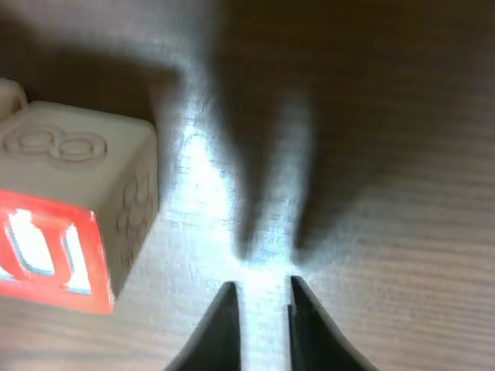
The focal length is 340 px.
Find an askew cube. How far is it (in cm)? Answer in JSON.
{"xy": [42, 199], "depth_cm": 5.4}
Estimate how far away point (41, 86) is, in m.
0.074
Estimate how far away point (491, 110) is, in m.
0.068
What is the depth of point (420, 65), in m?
0.064
